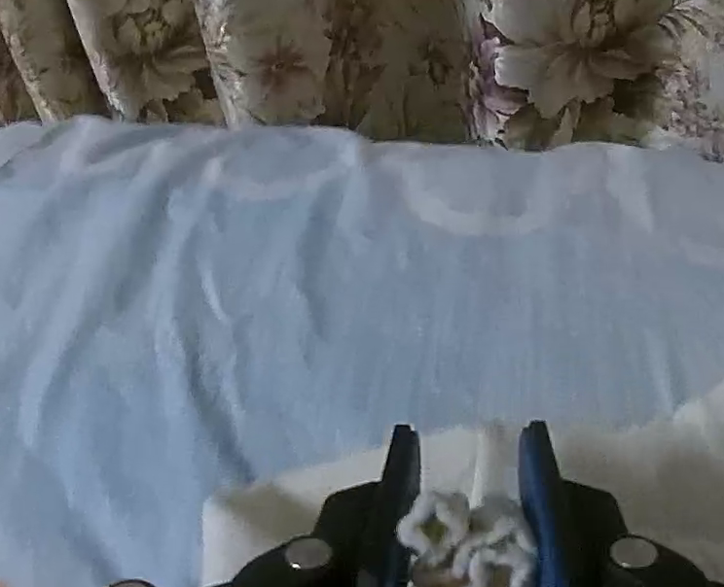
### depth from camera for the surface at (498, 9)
Maybe 0.393 m.

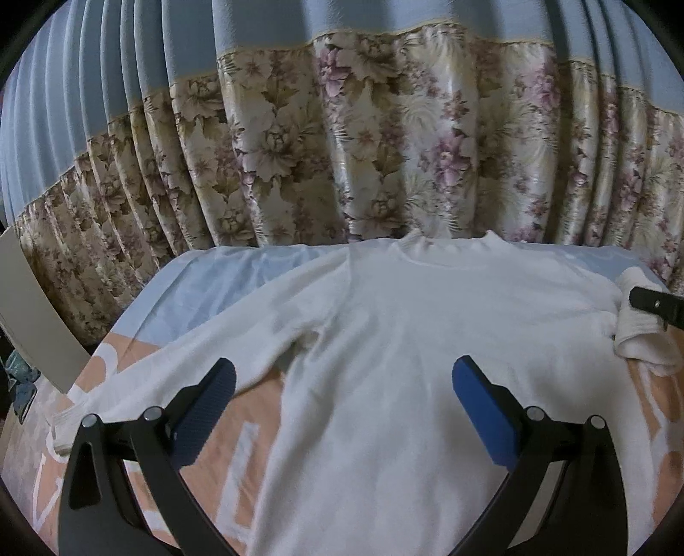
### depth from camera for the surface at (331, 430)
Maybe 0.185 m.

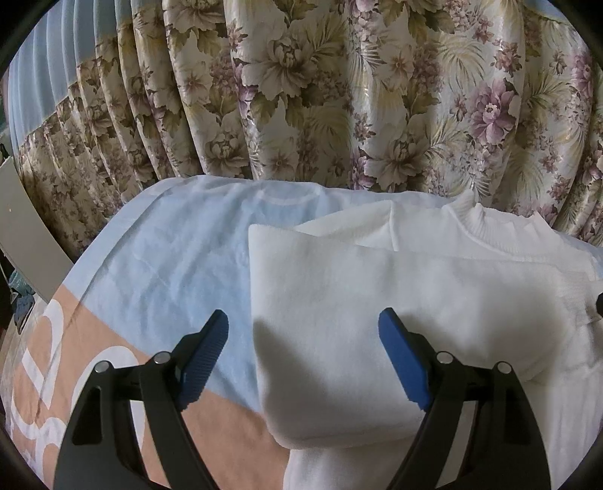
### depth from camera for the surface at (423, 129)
Maybe 0.388 m.

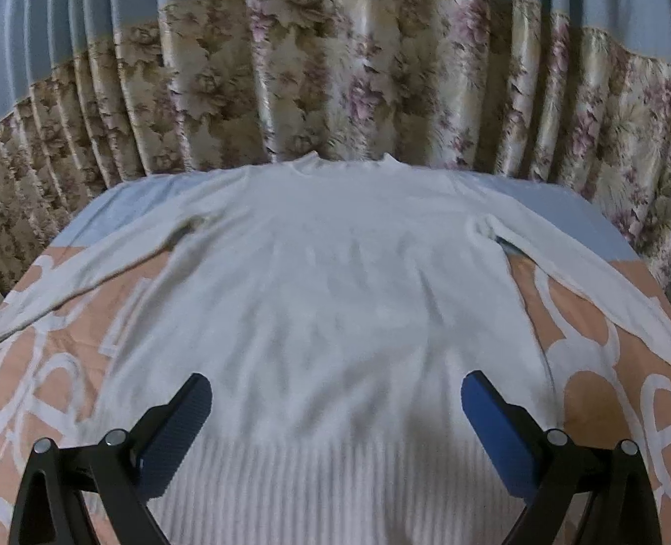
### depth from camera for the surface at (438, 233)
Maybe 0.334 m.

